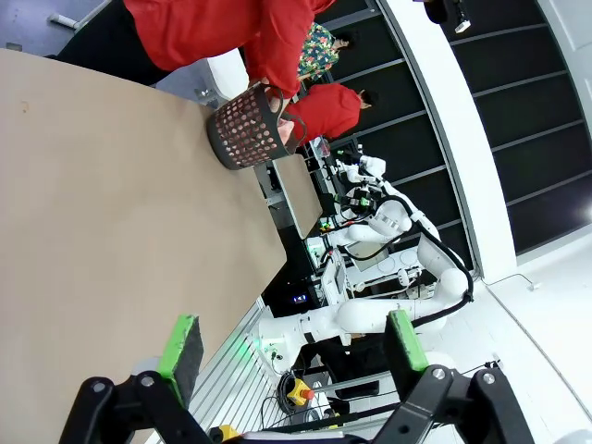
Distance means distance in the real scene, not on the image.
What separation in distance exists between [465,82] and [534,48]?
54.20 inches

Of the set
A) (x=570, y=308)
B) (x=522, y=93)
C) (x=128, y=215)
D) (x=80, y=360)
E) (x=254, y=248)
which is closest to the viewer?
(x=80, y=360)

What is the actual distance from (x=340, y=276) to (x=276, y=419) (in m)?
1.761

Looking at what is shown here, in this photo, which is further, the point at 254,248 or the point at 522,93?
the point at 522,93

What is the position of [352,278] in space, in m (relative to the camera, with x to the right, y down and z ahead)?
(0.537, 0.485, 3.096)

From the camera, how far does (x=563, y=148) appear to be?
3.749 m

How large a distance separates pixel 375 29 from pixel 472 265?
3820 mm

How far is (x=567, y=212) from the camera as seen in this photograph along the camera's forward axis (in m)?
3.954

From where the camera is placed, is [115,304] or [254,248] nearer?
[115,304]

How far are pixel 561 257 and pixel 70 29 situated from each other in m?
6.018

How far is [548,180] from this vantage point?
3.927 meters

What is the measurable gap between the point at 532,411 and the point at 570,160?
12.413ft

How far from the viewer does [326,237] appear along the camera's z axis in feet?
7.101

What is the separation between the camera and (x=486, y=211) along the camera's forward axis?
164.50 inches

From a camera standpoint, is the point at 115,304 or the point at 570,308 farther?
the point at 570,308

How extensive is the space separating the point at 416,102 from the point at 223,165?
418.7 centimetres

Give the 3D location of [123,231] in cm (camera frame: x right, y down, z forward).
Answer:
(-27.4, 0.7, 48.7)

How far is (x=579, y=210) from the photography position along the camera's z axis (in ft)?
12.777

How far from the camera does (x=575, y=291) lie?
2971mm

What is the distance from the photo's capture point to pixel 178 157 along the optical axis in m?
0.729

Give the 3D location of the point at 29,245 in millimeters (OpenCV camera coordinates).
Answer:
(-316, 22, 308)

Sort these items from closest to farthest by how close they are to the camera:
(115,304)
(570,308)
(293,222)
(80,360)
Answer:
(80,360)
(115,304)
(293,222)
(570,308)

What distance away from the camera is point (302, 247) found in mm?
2048
